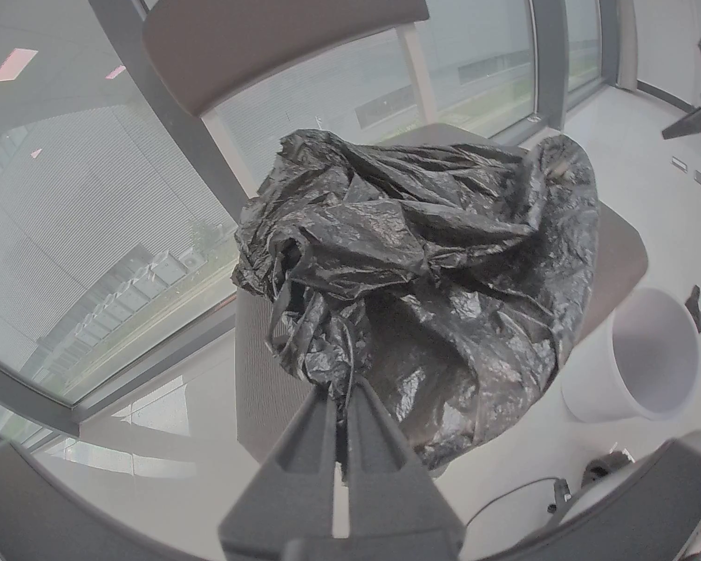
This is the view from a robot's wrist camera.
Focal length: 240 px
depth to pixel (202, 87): 21.6 cm
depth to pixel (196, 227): 55.4 cm
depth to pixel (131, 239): 49.5 cm
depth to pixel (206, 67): 20.0 cm
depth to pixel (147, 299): 60.8 cm
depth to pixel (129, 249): 49.9 cm
